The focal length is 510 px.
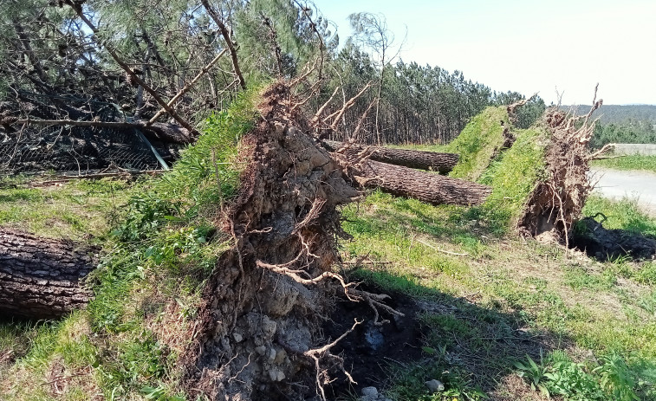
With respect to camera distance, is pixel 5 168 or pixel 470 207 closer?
pixel 5 168

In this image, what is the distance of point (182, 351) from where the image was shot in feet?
9.46

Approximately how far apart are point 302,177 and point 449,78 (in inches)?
1126

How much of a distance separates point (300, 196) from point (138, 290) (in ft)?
3.98

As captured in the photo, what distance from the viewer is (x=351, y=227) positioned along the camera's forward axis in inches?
299

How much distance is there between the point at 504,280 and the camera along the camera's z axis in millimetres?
6160

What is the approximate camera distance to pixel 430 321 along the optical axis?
4.54m

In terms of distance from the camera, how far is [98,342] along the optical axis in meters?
3.18

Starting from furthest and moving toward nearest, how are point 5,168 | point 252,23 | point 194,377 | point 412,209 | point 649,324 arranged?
point 252,23 → point 412,209 → point 5,168 → point 649,324 → point 194,377

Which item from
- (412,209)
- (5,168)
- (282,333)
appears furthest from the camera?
(412,209)

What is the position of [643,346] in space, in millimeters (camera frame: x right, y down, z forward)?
(2942, 1358, 4762)

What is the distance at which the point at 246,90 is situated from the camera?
3916 mm

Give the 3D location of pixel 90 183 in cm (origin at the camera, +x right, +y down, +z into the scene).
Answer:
(-346, -25, 744)

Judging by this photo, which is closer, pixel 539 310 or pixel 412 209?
pixel 539 310

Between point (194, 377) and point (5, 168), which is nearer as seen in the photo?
point (194, 377)

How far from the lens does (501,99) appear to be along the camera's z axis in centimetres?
3130

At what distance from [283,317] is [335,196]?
0.99 m

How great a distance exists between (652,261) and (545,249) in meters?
1.45

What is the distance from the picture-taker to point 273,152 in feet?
11.5

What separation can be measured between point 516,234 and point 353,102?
4919 mm

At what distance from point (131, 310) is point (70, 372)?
54 cm

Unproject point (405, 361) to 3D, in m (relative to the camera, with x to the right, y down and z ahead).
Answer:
(0.61, 1.27, 4.01)

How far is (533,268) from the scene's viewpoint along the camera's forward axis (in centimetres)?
679
